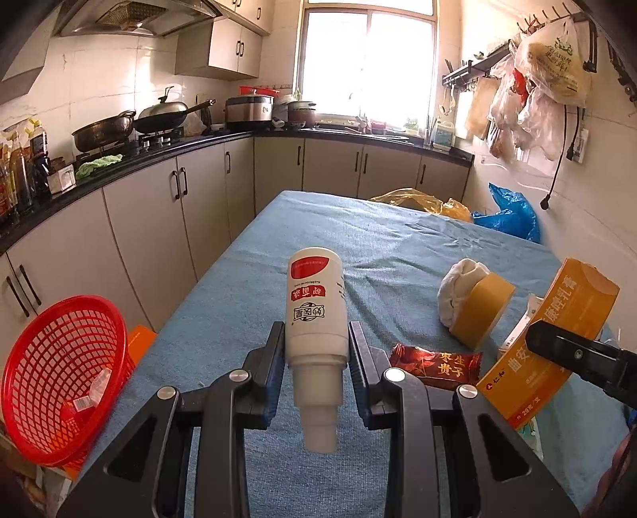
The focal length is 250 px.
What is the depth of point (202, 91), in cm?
139.9
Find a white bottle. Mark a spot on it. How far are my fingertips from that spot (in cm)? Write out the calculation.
Where the fingertips would meet: pixel (316, 328), depth ~ 13.1 cm
White bottle: pixel (315, 303), depth ~ 10.8 cm
Ahead = object depth - fingertip depth = 10.8 - 13.1 = -2.3 cm
Right of the fingertips ~ -0.1 cm
Down from the fingertips ~ -1.8 cm
Straight-line distance = sqrt(ahead**2 + right**2 + down**2) = sqrt((-2.3)**2 + (-0.1)**2 + (-1.8)**2) = 2.9 cm
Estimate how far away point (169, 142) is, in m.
0.961
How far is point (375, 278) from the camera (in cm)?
27.3
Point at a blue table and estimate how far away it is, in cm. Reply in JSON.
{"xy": [279, 239], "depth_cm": 32.6}
